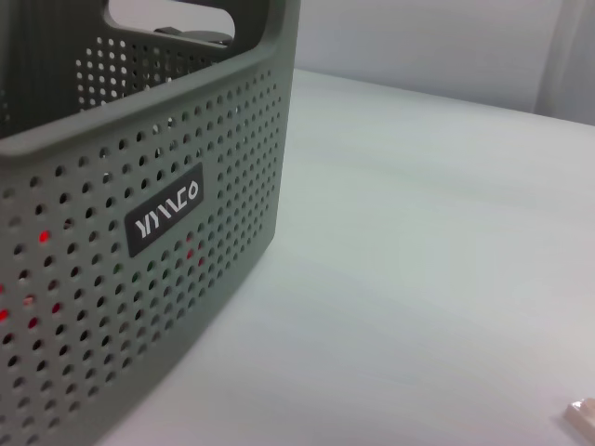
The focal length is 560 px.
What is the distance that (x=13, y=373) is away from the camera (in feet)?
0.65

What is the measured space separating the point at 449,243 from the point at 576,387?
0.494 ft

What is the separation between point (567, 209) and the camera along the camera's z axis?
51.0 centimetres

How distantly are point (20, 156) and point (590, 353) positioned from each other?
1.086 ft

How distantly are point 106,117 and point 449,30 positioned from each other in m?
0.68

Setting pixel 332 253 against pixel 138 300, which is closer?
pixel 138 300

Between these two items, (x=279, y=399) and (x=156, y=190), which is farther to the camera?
(x=279, y=399)

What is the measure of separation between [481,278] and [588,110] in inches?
18.47

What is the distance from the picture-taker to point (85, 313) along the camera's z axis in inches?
8.73

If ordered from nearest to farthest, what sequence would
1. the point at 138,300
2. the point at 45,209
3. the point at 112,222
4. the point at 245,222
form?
the point at 45,209 < the point at 112,222 < the point at 138,300 < the point at 245,222

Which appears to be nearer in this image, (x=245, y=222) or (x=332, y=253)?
(x=245, y=222)

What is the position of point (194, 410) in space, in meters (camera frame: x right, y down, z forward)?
(-0.049, 0.093, 0.287)

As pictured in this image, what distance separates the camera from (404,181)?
540 mm

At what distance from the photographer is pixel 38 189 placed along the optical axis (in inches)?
7.16

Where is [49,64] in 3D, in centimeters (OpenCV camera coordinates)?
(-18.9, -12.7, 44.8)

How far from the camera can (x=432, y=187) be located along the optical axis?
53.2 cm

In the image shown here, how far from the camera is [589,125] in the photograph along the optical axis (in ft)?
2.37

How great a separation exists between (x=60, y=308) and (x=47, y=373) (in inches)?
1.02

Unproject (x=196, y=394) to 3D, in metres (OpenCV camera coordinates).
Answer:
(-0.049, 0.087, 0.296)

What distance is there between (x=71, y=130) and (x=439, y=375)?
23.7 cm

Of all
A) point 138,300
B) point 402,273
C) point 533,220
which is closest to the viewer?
point 138,300

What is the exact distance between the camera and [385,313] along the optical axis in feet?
1.20

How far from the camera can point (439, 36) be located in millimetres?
777
